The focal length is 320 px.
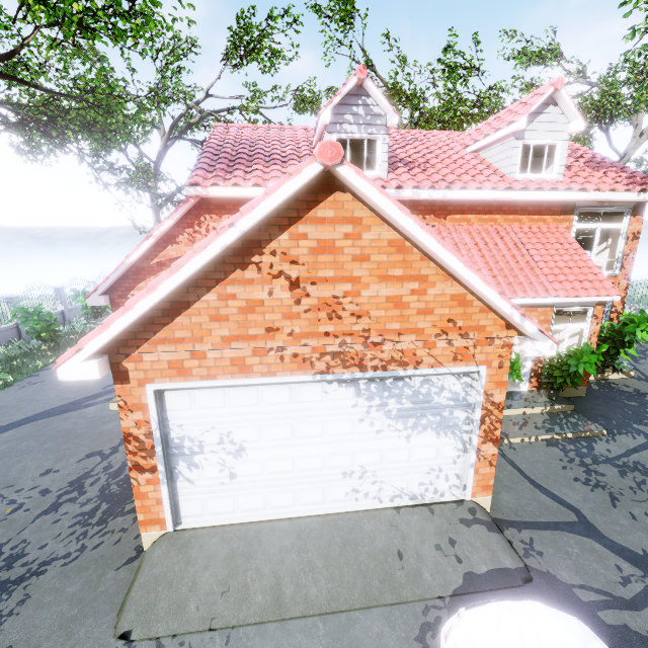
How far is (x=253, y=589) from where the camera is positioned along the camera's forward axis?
179 inches

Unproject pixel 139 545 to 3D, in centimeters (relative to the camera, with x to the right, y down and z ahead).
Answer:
(-305, 366, 536)

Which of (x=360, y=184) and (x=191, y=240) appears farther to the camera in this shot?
(x=191, y=240)

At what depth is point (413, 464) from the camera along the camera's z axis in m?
5.63

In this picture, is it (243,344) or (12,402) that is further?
(12,402)

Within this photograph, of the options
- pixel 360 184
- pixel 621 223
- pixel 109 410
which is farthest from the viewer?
pixel 621 223

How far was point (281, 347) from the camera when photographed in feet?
15.5

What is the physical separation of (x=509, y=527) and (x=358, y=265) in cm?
526

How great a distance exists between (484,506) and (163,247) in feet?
33.9

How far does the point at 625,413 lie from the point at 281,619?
10619 millimetres

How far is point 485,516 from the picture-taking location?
5.58 m

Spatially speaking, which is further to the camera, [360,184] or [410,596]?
[410,596]

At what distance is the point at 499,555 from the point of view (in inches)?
197

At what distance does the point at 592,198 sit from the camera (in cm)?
1045

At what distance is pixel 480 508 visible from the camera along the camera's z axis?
5730 millimetres

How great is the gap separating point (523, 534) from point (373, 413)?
11.0ft

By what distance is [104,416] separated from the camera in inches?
369

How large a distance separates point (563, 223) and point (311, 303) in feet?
36.4

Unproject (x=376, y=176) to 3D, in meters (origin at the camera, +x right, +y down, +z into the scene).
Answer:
(1.59, -4.48, 9.85)

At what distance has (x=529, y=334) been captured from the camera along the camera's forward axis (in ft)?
16.3

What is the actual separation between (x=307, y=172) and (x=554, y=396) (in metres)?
9.58

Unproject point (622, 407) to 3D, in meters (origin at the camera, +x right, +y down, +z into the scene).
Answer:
(8.92, 2.50, 9.69)

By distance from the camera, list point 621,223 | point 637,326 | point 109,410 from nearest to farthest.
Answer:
point 109,410 < point 637,326 < point 621,223
